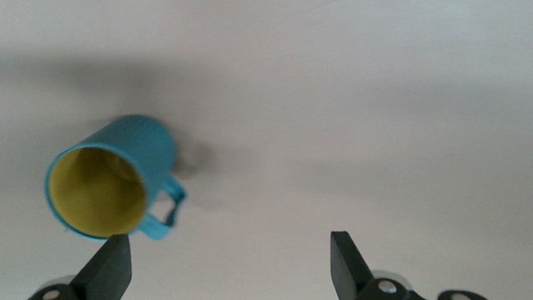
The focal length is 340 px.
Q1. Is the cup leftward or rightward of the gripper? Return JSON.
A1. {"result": "left"}

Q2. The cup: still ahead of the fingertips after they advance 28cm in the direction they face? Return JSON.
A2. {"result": false}

